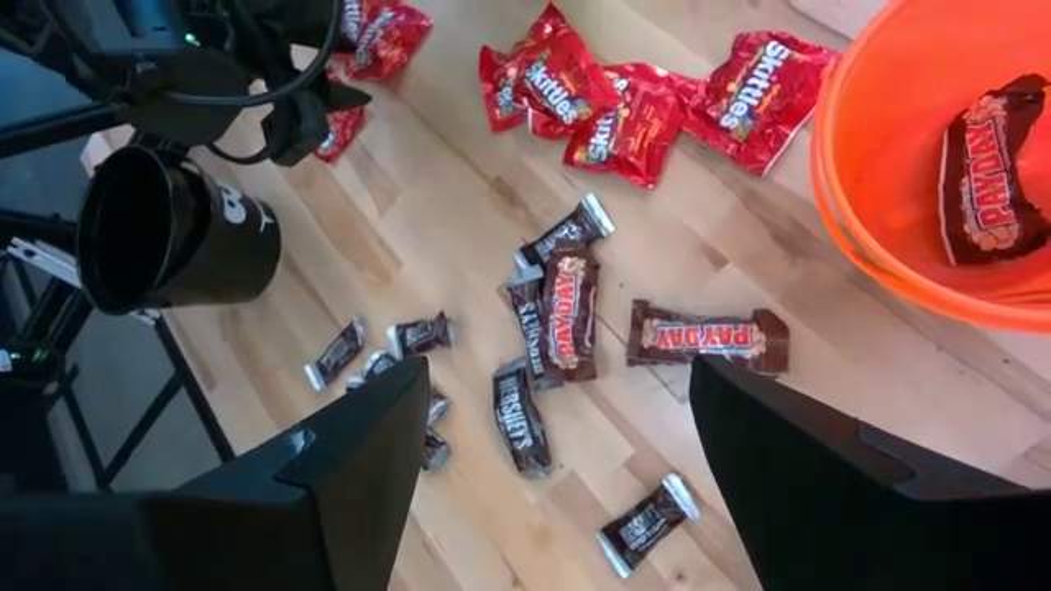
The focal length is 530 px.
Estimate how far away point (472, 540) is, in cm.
40.3
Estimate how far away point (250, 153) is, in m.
0.559
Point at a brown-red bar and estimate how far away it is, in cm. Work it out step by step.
Pixel: (984, 171)
Edge pixels: (992, 89), (995, 263)
Span in the image = sqrt((995 - 992)**2 + (263 - 89)**2) = 174 px
Real span ~ 8.7 cm
Distance from the camera = focal length * real span / span in the image = 530 * 8.7 / 174 = 26.5 cm
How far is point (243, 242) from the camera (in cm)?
48.1
